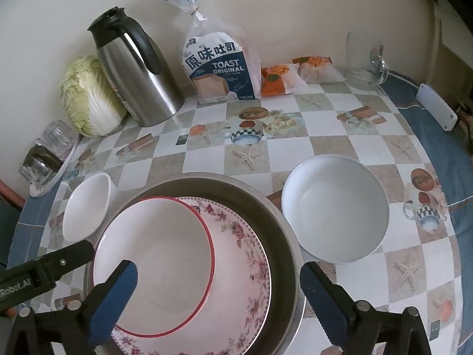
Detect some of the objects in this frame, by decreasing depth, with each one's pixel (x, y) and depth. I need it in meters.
clear glass mug: [58, 137]; 0.471 m
orange snack package: [281, 79]; 0.317 m
white bowl: [87, 207]; 0.307 m
white bowl: [336, 208]; 0.194 m

